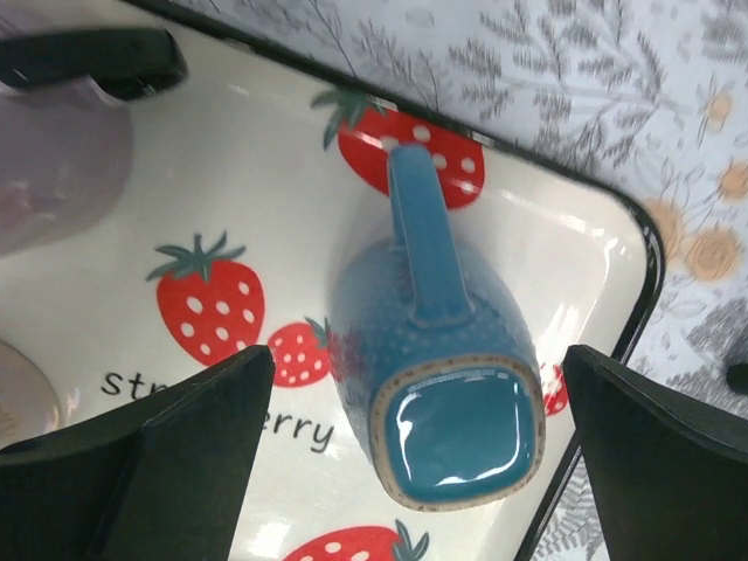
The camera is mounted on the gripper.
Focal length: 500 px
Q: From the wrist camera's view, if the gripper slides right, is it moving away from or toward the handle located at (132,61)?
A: away from
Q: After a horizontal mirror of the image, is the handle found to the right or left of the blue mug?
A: right
